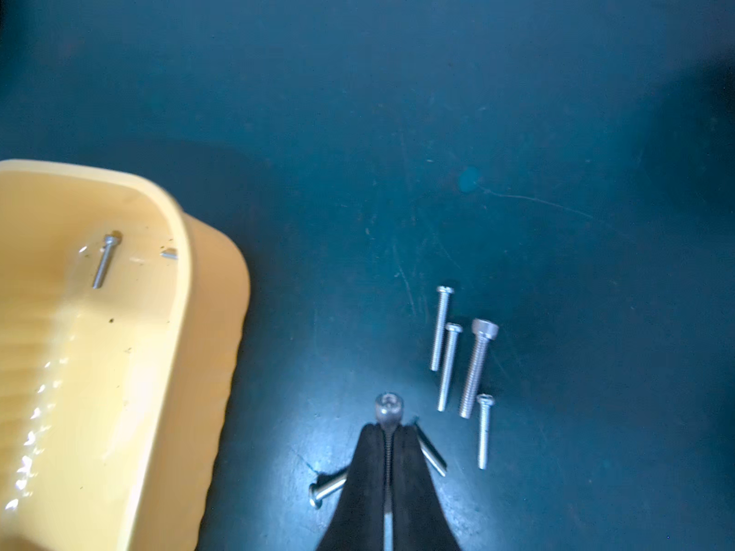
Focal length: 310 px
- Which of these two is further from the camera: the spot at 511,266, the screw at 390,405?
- That's the spot at 511,266.
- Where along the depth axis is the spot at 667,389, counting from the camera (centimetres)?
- I'd say 15.1 centimetres.
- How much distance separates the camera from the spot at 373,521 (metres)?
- Looks like 0.062 metres.
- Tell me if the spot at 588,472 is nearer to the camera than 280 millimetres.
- yes
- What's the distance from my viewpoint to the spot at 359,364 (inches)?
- Roughly 7.1 inches from the viewpoint.
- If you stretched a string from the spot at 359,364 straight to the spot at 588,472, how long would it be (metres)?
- It comes to 0.126 metres.
